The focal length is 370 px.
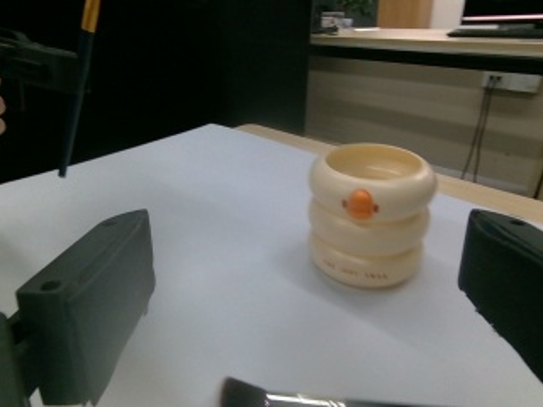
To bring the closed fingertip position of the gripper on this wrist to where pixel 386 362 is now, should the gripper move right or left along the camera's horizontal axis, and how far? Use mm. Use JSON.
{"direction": "right", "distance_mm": 67}

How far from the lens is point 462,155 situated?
4.795ft

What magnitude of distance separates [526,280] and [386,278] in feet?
0.759

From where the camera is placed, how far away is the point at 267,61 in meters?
1.504

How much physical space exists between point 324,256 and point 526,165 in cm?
137.8

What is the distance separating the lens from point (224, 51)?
1.539 meters

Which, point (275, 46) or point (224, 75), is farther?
point (224, 75)

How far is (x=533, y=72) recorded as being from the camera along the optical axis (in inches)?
36.48

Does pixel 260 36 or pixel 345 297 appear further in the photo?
pixel 260 36

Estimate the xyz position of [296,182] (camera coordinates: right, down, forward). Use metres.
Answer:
(0.033, -0.029, 0.497)

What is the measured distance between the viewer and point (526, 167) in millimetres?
1343

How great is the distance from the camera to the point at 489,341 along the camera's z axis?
0.257 m

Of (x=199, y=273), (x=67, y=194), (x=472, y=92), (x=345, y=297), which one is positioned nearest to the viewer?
(x=345, y=297)

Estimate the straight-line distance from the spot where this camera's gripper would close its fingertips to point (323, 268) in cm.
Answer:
21.4

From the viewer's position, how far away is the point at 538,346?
0.071m

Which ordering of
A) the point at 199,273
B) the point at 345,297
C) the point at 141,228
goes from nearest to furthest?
1. the point at 141,228
2. the point at 345,297
3. the point at 199,273

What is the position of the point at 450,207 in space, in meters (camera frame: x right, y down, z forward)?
(0.206, 0.005, 0.422)

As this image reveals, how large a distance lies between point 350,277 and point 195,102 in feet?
4.427

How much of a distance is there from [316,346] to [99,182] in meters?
0.399

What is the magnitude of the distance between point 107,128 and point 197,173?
81.3 centimetres

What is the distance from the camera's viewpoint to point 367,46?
1251 millimetres

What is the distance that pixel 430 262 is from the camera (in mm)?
338

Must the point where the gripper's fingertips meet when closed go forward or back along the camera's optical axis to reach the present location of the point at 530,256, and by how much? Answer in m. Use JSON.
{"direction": "back", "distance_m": 0.040}

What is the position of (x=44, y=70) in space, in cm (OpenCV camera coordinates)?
(-14.2, -8.4, 23.0)

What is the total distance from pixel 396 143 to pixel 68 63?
158.1 centimetres

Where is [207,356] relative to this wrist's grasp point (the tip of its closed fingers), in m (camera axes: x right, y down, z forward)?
(-0.054, 0.100, 0.143)

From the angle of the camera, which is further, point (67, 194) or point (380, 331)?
point (67, 194)
